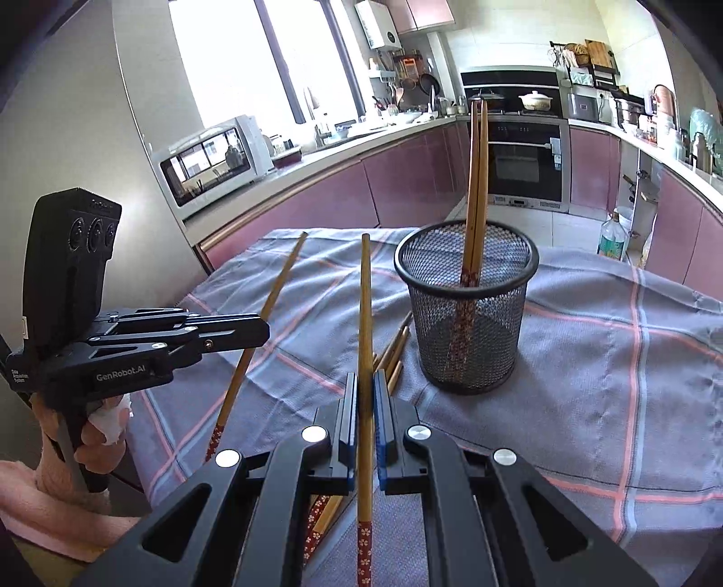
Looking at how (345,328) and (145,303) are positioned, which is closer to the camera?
(345,328)

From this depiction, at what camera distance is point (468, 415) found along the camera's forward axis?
0.17m

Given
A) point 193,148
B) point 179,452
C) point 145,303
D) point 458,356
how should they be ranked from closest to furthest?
1. point 458,356
2. point 179,452
3. point 145,303
4. point 193,148

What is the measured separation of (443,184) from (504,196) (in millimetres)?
677

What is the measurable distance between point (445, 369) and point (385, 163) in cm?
119.5

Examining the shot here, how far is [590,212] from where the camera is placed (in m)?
1.55

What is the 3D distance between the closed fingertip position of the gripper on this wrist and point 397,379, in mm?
89

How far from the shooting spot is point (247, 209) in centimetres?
67.8

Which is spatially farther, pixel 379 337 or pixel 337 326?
pixel 337 326

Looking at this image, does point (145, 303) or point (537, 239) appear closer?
point (145, 303)

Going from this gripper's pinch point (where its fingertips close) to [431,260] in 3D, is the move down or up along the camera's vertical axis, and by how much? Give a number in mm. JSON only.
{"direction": "up", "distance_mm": 74}

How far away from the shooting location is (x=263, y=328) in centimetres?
16.2

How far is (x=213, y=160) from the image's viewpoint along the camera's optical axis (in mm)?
690

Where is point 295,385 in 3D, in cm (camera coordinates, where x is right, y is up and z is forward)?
(-6.0, -6.5, 23.7)

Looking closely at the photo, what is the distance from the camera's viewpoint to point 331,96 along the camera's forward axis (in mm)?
1658

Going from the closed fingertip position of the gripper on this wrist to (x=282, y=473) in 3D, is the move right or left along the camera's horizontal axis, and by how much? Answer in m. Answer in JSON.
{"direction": "left", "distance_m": 0.022}

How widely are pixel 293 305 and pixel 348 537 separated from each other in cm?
25.7

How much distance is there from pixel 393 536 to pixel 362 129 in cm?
201.6

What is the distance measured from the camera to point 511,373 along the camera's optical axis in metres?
0.19

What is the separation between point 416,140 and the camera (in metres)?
1.32

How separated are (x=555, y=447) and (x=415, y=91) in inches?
110.61

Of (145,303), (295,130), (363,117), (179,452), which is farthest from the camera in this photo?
(363,117)

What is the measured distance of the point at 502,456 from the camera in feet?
0.21

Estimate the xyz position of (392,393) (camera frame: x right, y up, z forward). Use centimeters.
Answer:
(2.2, -6.2, 20.6)

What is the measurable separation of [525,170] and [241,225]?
2120 mm

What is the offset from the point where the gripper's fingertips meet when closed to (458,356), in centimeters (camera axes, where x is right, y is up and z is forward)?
(6.0, 0.8, 3.9)

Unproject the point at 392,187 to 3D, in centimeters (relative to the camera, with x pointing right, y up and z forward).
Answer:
(13.6, 59.1, 121.5)
